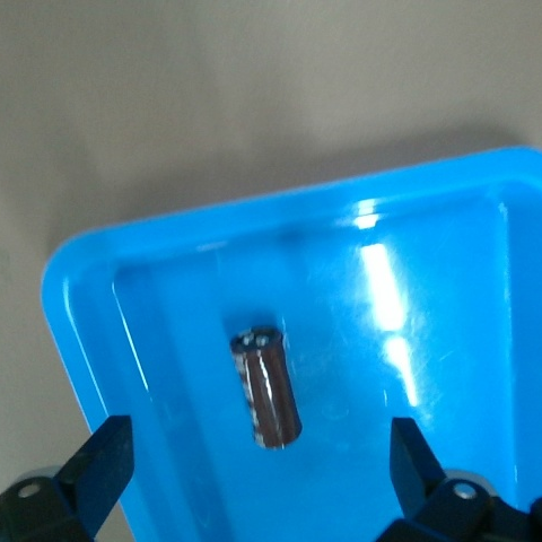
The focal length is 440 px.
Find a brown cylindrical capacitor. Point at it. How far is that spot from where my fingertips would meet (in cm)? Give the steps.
Where the fingertips would meet: pixel (261, 441), depth ≈ 16.4 cm
Brown cylindrical capacitor: pixel (256, 349), depth ≈ 22.5 cm
Forward = object depth - fingertip depth = 22.5 - 16.4 = 6.1 cm
Right of the fingertips ≈ -0.6 cm
Down from the fingertips ≈ -2.4 cm
Straight-line distance = sqrt(forward^2 + right^2 + down^2) = sqrt(6.1^2 + (-0.6)^2 + (-2.4)^2) = 6.6 cm
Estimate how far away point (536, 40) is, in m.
0.21
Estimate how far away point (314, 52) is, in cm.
20.8
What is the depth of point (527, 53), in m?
0.21
